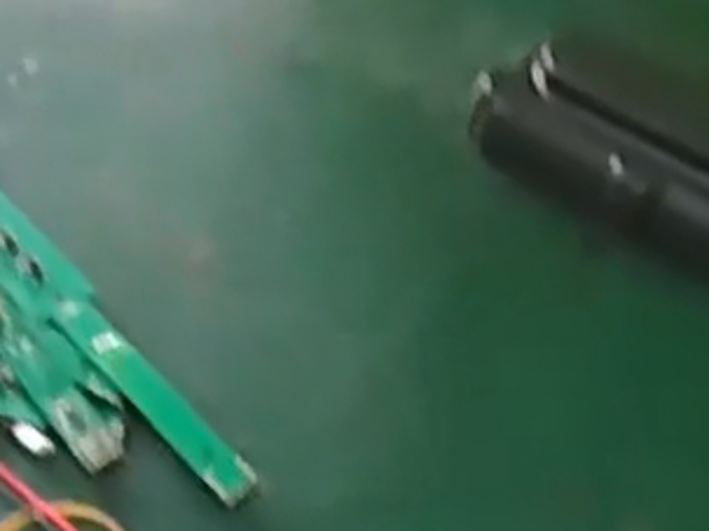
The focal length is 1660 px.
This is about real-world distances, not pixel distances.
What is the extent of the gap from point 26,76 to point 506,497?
0.628 ft

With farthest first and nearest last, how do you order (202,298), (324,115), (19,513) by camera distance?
(324,115) → (202,298) → (19,513)

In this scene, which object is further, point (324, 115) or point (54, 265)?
point (324, 115)

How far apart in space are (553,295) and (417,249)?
0.037m

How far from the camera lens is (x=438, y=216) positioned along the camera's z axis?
44.2 cm

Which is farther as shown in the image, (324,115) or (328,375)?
(324,115)

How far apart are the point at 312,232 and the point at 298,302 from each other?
0.025 meters

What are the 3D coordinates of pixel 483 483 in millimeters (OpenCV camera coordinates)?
(30, 51, 388)

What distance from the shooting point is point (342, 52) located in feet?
1.590

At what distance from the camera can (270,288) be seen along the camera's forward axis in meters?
0.423

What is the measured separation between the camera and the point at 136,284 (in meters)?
0.422

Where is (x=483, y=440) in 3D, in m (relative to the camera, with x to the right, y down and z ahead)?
(0.030, 0.041, 0.394)

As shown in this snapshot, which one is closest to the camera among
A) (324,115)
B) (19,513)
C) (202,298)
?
(19,513)

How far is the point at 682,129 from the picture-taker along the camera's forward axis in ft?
1.481

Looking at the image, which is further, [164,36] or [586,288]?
[164,36]

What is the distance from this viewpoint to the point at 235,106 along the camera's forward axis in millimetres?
469

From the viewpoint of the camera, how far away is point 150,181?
450 millimetres

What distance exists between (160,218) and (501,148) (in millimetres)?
94

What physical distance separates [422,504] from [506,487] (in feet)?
0.067

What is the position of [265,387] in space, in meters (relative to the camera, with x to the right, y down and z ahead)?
(-0.021, 0.029, 0.401)

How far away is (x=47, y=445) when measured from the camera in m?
0.390

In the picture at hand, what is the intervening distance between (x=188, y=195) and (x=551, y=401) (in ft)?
0.375

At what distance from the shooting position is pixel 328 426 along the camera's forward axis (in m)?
0.395
